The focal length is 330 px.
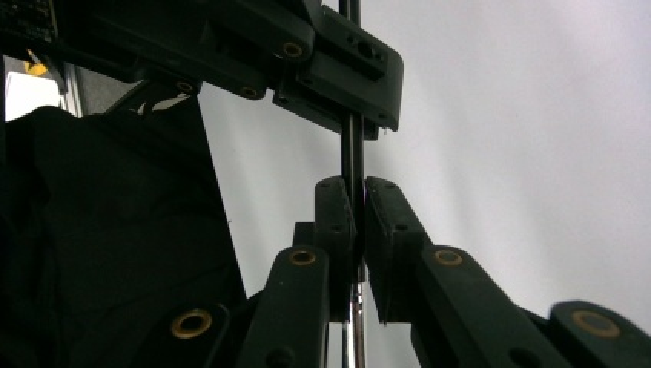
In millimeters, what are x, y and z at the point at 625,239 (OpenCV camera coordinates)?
(131, 25, 144)

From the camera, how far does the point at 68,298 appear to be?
0.744 ft

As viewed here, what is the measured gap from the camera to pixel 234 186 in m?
0.20

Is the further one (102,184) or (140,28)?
(102,184)

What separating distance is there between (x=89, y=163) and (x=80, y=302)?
10.2cm

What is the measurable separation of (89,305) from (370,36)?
0.829 feet

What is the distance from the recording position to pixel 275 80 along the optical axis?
10.9cm

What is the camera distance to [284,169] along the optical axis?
7.58 inches

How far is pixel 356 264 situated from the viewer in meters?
0.09

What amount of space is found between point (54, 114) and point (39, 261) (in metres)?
0.12

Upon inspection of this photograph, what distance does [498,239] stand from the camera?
15.8 centimetres

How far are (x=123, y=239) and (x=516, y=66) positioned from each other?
10.58 inches

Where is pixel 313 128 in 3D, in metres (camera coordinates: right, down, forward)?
(-0.006, -0.031, 0.189)

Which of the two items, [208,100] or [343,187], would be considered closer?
[343,187]

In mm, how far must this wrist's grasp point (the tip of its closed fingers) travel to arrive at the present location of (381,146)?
74

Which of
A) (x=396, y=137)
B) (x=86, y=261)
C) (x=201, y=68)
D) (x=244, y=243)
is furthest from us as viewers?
(x=86, y=261)

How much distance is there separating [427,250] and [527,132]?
0.12 metres

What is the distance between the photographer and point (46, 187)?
0.812ft

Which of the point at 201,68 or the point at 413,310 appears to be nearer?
the point at 413,310

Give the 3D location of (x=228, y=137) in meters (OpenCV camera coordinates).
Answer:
(-0.059, -0.028, 0.205)

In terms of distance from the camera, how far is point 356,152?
0.09m

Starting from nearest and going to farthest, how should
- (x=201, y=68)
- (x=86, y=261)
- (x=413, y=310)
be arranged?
(x=413, y=310)
(x=201, y=68)
(x=86, y=261)

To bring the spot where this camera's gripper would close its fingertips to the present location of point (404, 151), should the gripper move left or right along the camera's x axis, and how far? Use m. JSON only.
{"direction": "right", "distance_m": 0.033}

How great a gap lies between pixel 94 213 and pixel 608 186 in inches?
12.15

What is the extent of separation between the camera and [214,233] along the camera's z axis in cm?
25.8

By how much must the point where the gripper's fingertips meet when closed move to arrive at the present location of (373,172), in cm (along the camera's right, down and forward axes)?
(1.7, -1.2, 6.6)

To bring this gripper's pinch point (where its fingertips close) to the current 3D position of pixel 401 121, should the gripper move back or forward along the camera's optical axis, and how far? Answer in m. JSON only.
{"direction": "forward", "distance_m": 0.063}
